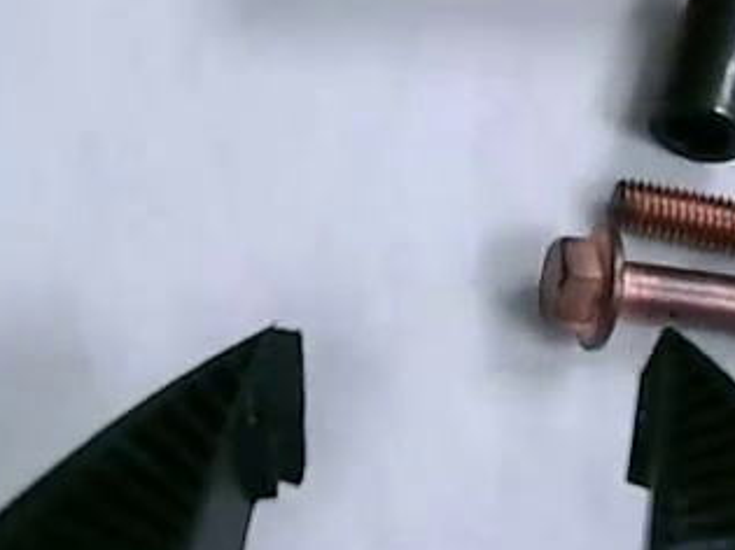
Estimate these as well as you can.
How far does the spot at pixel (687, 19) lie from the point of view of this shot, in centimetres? The depth is 19.0 cm.
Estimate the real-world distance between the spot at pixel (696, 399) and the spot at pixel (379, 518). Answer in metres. Looks like 0.064 m.
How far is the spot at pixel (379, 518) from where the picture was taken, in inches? Depth: 6.6 in.
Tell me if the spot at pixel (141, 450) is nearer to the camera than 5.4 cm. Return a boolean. false
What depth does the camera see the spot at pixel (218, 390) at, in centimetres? Depth: 11.9 cm.
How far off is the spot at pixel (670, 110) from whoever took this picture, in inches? It's roughly 7.1 in from the lens.
